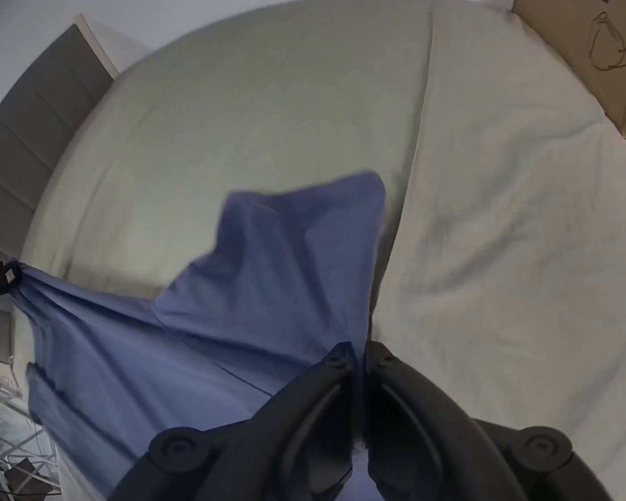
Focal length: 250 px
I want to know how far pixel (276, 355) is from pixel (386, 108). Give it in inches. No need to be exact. 11 in
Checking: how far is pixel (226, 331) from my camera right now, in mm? 199 mm
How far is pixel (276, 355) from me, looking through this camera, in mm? 184 mm
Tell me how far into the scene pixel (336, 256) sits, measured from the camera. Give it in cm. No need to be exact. 19 cm
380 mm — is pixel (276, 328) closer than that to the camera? yes
